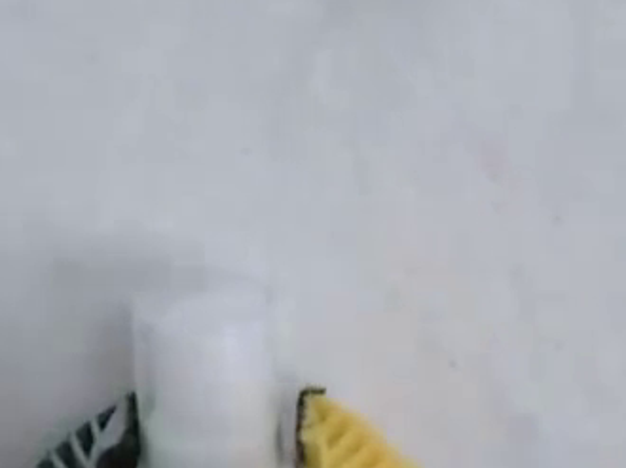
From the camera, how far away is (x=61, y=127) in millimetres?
118

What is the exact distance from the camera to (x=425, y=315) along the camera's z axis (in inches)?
5.31

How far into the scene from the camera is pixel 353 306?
0.133 m

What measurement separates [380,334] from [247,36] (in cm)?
5.0

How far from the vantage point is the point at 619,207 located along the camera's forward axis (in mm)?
132

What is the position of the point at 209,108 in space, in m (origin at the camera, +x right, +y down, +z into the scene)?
(-0.014, -0.017, 0.120)

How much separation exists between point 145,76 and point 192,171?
0.015 metres

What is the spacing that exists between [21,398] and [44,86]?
0.051 m

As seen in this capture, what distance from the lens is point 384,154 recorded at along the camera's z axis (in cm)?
12.6

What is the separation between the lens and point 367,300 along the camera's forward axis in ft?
0.437

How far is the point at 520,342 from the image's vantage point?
0.138m

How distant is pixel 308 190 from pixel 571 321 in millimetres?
47

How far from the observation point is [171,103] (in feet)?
0.390

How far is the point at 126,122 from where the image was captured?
119 millimetres

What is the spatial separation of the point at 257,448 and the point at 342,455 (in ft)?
0.039

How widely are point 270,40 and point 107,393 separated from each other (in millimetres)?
61

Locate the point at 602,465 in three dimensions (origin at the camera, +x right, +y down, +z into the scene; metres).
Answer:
(0.049, 0.039, 0.147)

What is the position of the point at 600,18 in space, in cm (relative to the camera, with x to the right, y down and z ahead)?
(3.9, -2.9, 12.2)
